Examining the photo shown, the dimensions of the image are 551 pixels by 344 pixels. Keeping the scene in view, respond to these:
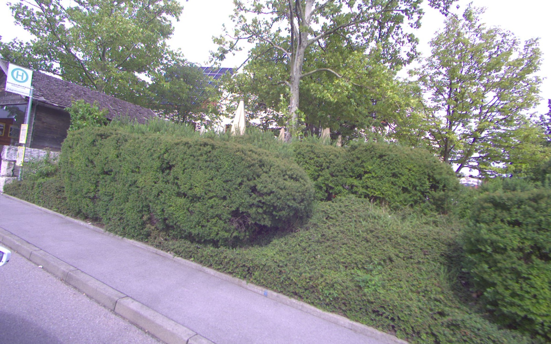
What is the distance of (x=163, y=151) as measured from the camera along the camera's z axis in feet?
13.9

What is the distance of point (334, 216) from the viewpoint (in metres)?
4.12

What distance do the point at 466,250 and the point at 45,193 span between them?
793 centimetres

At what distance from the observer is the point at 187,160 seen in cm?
399

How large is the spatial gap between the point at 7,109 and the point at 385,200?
13.8 meters

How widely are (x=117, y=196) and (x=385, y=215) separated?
435 centimetres

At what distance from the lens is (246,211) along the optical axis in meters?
3.54

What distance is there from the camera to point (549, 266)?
213 centimetres

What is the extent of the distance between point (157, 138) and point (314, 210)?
2.71 m

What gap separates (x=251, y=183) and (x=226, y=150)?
21.3 inches

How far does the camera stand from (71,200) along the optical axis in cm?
551

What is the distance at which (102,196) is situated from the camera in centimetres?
502

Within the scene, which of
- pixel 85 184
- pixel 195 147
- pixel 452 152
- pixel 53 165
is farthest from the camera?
pixel 452 152

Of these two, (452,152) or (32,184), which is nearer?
(32,184)

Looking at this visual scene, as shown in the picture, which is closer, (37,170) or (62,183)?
(62,183)

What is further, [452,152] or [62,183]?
[452,152]

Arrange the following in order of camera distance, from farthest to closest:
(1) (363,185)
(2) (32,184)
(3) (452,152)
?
(3) (452,152) > (2) (32,184) > (1) (363,185)

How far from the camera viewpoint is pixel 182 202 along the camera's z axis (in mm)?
3957

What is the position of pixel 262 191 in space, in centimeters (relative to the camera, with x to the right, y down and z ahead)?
(-17, 14, 349)

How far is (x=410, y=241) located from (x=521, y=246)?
4.33ft

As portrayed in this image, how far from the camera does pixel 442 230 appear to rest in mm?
3919

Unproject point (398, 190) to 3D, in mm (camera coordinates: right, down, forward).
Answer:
(1935, 167, 4497)

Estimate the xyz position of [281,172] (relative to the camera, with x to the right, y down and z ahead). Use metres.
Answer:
(0.06, -0.09, 3.66)
